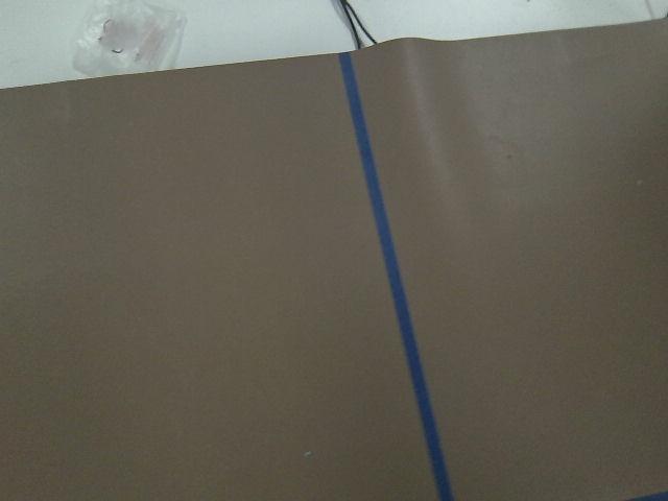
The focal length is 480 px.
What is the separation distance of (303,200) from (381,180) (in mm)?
65

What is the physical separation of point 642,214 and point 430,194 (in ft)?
0.565

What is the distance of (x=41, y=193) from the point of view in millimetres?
382

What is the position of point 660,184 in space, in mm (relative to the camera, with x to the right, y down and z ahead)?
(267, -56, 395)

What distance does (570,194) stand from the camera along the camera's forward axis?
1.284 feet

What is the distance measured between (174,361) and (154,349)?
18 millimetres

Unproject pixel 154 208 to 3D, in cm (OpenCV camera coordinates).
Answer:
(-14.1, -3.5, 38.2)

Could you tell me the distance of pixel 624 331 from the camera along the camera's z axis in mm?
373

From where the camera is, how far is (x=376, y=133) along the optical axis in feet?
1.302

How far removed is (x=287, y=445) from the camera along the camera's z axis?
35.4 centimetres

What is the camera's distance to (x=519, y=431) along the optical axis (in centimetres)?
35.9

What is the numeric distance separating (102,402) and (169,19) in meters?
0.395

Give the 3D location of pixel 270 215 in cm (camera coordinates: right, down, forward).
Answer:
(-5.0, -2.9, 38.3)

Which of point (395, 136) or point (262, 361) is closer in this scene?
point (262, 361)

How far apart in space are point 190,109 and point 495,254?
0.272 meters

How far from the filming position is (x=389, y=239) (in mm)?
382

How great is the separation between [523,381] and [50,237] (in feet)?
1.246

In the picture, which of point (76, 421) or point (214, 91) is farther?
point (214, 91)

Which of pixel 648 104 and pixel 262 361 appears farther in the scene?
pixel 648 104

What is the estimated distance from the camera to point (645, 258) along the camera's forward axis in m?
0.384

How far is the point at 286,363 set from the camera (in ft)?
1.195
